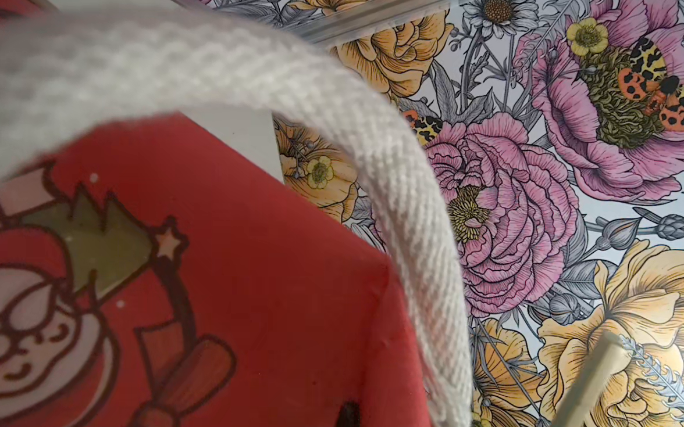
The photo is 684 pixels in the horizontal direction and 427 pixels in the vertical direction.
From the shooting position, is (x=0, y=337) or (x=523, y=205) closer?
(x=0, y=337)

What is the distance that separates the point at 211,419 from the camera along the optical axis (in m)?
0.097

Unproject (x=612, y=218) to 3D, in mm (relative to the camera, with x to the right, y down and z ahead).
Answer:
(464, 8, 641)

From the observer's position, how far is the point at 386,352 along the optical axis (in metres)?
0.090

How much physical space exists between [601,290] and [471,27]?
492 mm

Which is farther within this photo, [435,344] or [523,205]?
[523,205]

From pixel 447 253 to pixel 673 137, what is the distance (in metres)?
0.748

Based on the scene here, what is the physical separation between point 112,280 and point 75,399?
0.087ft

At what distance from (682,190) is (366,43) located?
23.43 inches

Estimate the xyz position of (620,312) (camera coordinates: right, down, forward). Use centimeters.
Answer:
(48.1, 16.1, 64.8)

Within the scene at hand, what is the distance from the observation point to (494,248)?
2.301 ft

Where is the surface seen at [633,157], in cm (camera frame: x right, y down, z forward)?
(49.1, -8.9, 62.5)

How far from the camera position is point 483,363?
72.2cm

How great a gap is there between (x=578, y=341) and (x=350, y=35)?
66.8cm

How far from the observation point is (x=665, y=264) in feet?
2.044

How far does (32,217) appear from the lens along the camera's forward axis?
10.9 cm

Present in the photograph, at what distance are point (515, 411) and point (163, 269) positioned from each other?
2.559 ft

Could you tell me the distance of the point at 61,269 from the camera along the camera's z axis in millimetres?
105

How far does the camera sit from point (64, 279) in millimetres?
105

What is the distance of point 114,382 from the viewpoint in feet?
0.320

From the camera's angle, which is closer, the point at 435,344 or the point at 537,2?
the point at 435,344
